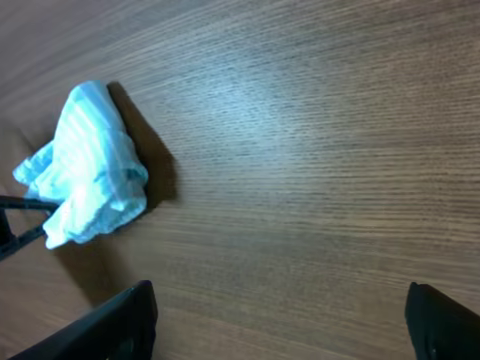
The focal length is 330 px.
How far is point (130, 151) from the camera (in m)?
0.26
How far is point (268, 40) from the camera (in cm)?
19.4
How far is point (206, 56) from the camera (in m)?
0.22
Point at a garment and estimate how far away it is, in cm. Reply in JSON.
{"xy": [84, 174], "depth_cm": 25.8}
